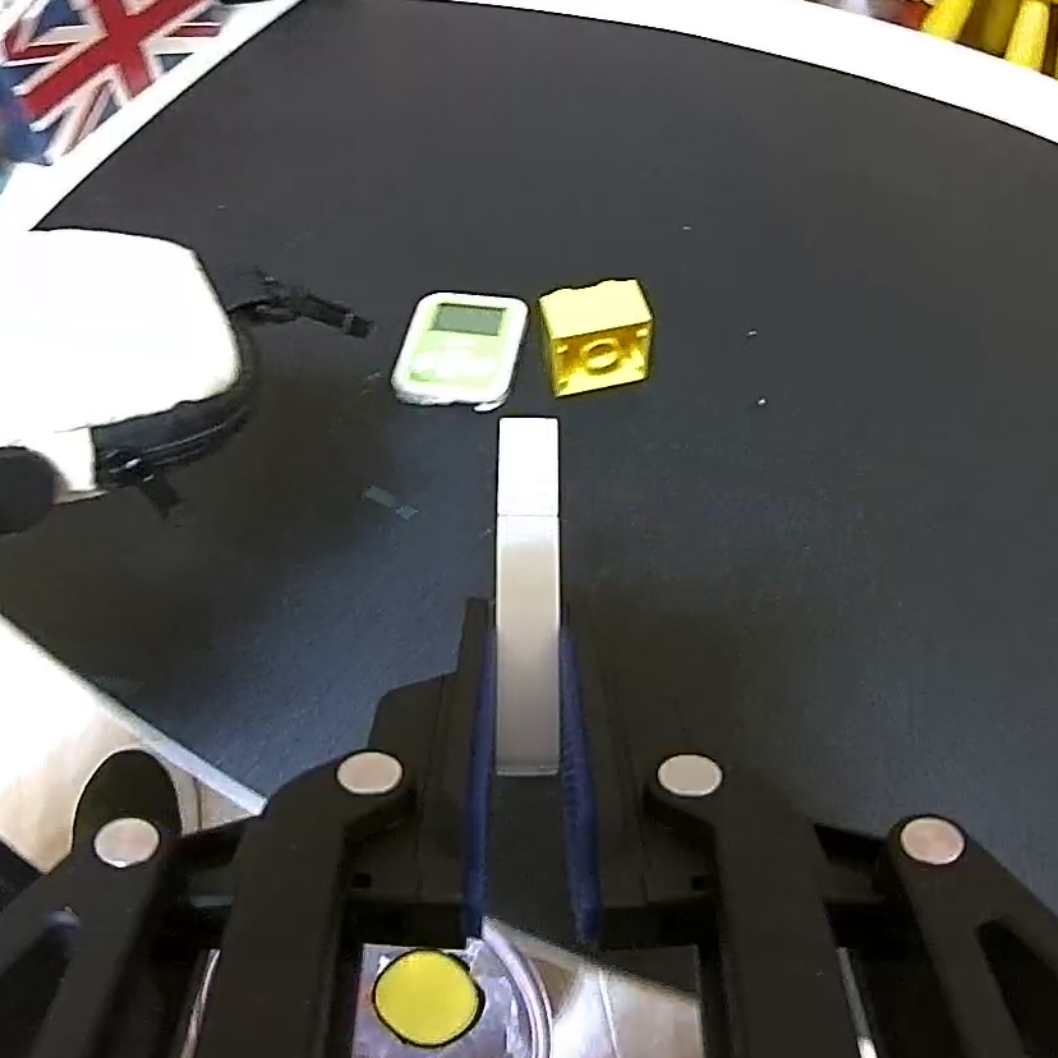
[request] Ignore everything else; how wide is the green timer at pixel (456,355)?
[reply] about 1.6 in
